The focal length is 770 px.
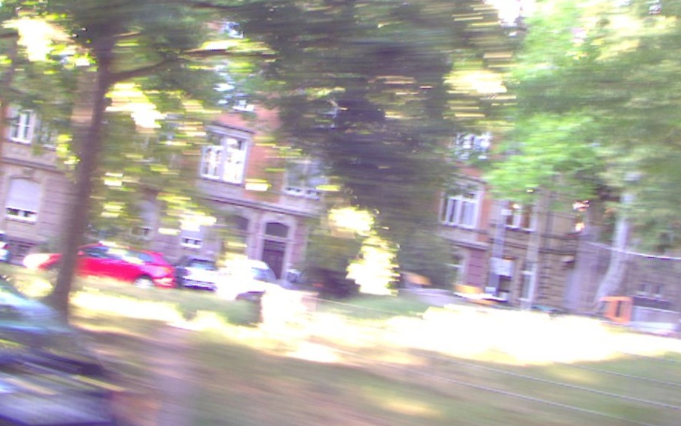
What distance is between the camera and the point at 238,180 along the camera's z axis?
40.4m

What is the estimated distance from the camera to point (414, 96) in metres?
7.66

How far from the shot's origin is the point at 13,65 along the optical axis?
1934cm

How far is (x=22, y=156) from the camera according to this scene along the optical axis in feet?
121

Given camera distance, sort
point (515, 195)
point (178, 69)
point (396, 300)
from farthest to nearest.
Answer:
point (515, 195) → point (396, 300) → point (178, 69)

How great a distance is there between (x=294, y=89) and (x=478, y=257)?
129ft

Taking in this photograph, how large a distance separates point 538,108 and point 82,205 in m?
6.18

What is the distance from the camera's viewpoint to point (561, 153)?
84.5 feet

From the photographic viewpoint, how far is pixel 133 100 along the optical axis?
39.1 feet

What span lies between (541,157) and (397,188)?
20156 mm

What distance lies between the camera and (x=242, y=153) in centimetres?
4049

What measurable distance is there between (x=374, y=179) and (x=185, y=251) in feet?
111

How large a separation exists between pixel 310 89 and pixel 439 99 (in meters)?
1.30

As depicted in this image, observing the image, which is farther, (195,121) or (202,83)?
(195,121)

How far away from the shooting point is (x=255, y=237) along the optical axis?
133 feet

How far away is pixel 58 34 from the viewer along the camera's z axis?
5809mm

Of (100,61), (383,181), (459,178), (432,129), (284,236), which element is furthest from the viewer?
(284,236)

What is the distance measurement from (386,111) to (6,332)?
577cm

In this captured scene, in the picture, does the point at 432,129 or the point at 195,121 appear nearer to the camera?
the point at 432,129

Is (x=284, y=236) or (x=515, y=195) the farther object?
(x=284, y=236)

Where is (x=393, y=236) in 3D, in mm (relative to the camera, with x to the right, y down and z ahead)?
(581, 248, 8379)

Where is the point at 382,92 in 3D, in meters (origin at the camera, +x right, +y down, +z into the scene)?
(0.40, -1.12, 7.54)

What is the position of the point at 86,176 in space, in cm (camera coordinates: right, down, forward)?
(-325, -44, 979)
